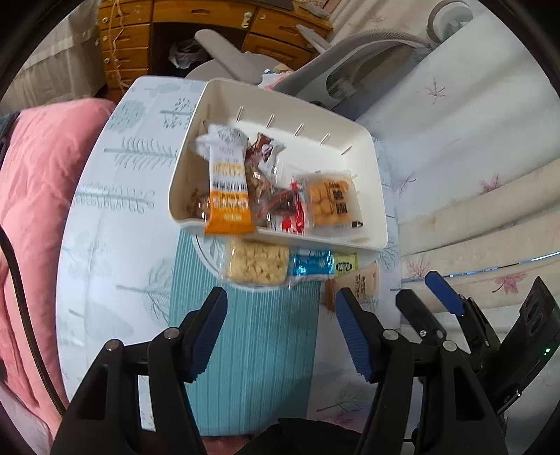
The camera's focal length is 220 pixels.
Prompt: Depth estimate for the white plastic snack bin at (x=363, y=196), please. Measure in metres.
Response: 0.378

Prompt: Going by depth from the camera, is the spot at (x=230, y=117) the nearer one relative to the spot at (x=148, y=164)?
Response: No

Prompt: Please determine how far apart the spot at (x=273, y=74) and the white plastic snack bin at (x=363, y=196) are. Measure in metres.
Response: 0.656

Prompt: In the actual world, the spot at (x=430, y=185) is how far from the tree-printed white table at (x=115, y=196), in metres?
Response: 0.599

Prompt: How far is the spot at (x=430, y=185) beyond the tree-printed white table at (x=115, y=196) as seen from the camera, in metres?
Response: 0.120

